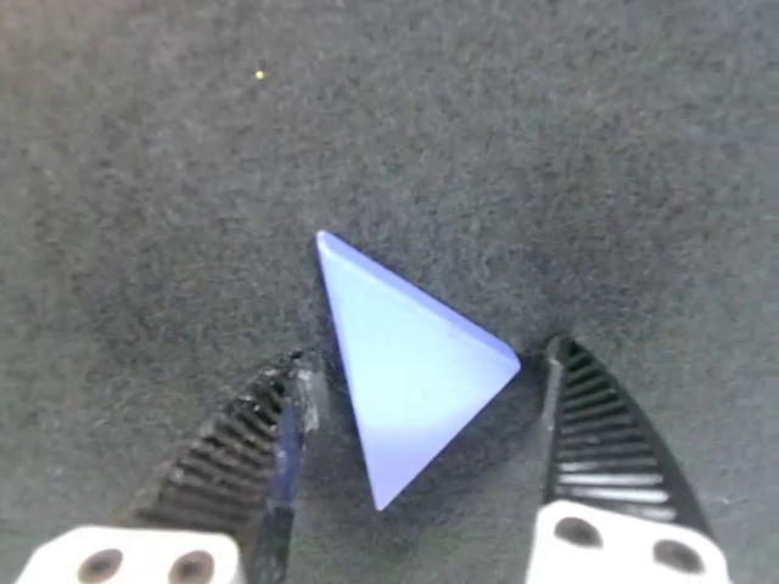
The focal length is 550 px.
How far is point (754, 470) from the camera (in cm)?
15.8
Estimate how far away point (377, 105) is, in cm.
10.2
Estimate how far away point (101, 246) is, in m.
0.111
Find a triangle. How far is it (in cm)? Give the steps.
Position in the image: (402, 353)
Edge pixels: (345, 371), (494, 336)
Size in the image = sqrt((494 - 345)^2 + (371 - 336)^2) = 153 px
Physical size: about 3.5 cm
Depth = focal length * physical size / size in the image = 550 * 3.5 / 153 = 12.6 cm
